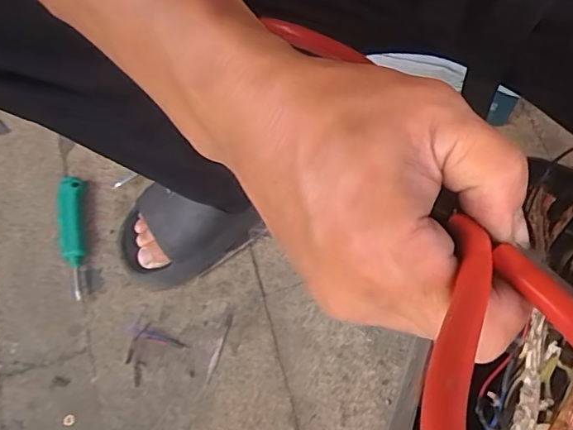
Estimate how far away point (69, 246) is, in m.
0.611
